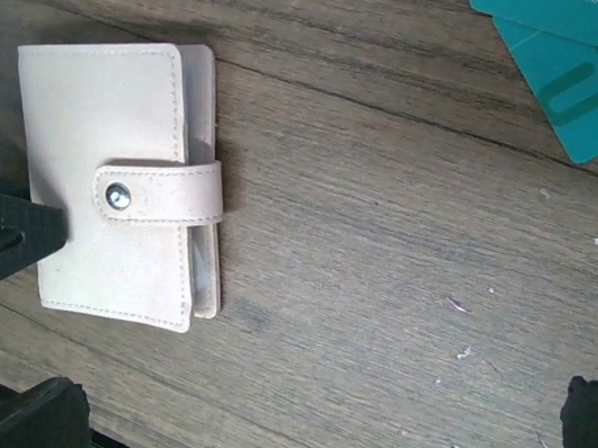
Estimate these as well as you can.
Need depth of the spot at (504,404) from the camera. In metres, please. 0.178
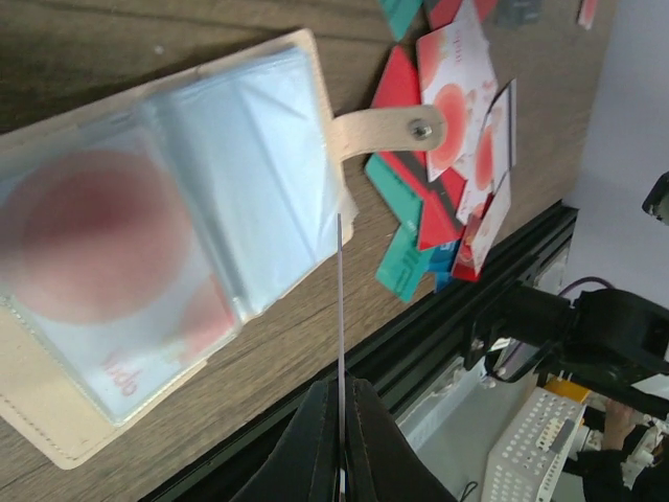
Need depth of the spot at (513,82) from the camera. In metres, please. 0.344
